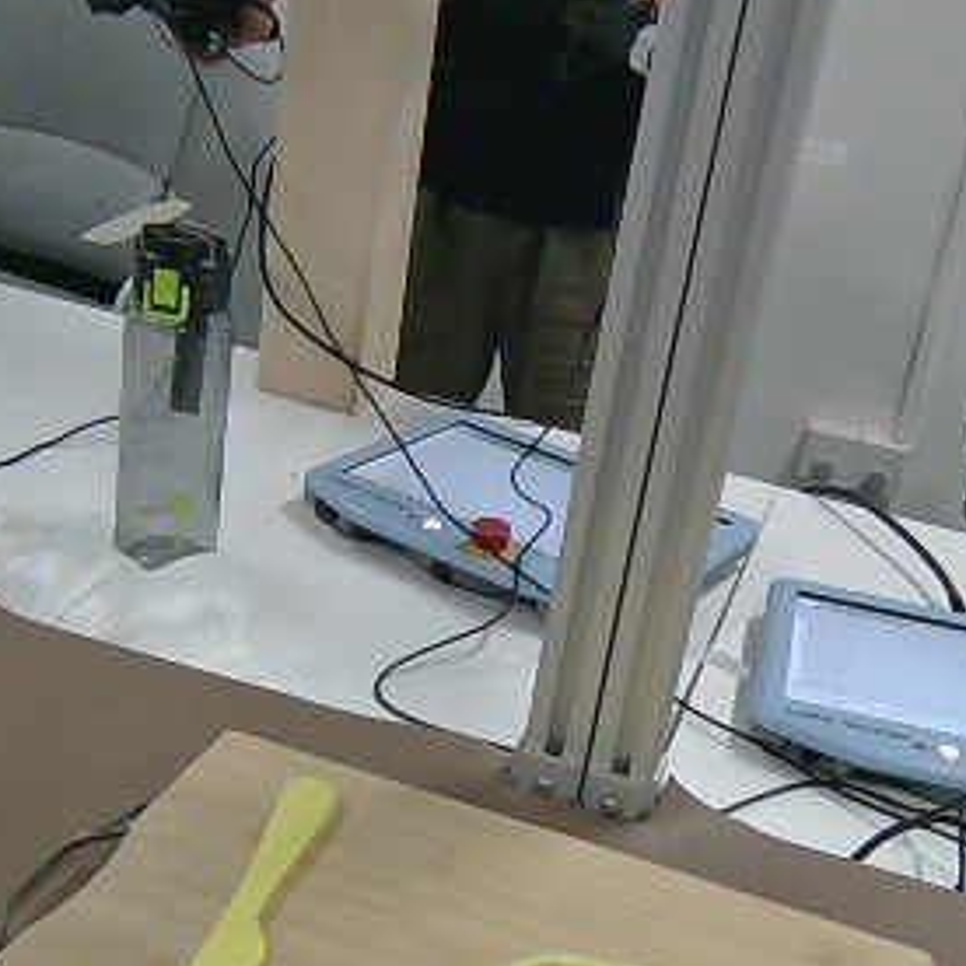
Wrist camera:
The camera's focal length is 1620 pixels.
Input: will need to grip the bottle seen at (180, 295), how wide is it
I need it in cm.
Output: about 6.4 centimetres
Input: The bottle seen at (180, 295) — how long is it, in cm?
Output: about 22.2 centimetres
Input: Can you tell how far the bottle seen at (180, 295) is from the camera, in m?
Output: about 1.000 metres
